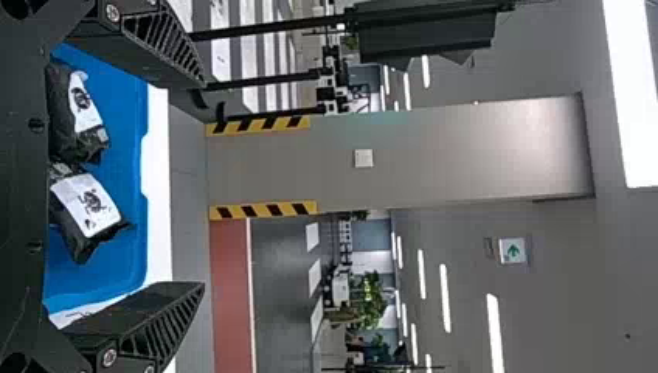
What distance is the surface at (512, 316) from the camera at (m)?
I'd say 3.36 m.
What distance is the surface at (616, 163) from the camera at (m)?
I'd say 1.96 m.
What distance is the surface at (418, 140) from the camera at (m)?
I'd say 2.29 m.
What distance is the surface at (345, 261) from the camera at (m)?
I'd say 7.93 m.
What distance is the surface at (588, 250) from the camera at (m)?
I'd say 2.23 m.
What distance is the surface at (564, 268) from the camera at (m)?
I'd say 2.51 m.
